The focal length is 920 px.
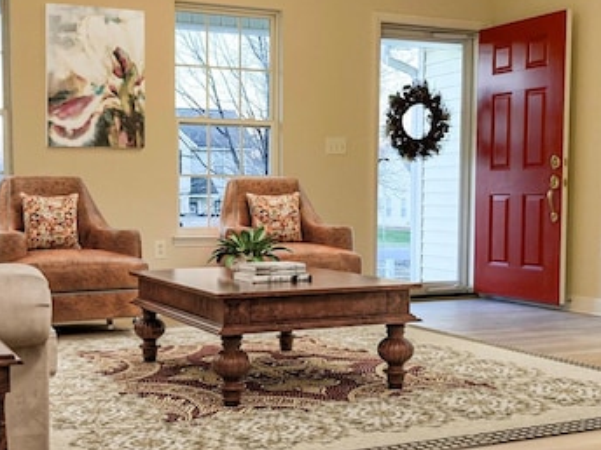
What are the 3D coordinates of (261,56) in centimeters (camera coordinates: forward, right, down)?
(687, -29, -125)

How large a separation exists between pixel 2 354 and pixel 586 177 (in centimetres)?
545

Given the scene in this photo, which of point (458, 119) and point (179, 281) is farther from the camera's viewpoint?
point (458, 119)

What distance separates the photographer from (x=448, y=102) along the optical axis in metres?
7.78

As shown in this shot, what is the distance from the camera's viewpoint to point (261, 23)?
6.83m

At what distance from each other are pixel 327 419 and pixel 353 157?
154 inches

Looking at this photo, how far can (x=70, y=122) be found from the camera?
6.05 metres

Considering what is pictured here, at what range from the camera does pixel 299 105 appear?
22.4 feet

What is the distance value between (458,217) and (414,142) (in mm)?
796

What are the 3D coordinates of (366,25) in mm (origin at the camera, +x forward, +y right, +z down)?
(7024, 492, -1507)

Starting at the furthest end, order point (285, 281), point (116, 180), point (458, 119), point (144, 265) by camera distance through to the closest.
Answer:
point (458, 119)
point (116, 180)
point (144, 265)
point (285, 281)

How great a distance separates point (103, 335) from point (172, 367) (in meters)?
1.15

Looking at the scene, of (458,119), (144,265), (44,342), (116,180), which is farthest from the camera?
(458,119)

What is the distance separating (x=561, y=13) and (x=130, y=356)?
393 centimetres

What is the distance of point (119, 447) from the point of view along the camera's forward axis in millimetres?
2890

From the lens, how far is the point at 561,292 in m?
6.50

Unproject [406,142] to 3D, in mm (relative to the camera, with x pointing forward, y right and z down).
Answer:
(7371, 837, -657)

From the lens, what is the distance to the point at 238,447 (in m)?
2.92

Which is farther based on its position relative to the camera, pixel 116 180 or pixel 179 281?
pixel 116 180

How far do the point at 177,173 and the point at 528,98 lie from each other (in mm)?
2607

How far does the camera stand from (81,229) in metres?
5.73

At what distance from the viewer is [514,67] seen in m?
6.93

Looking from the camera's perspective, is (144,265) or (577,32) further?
(577,32)
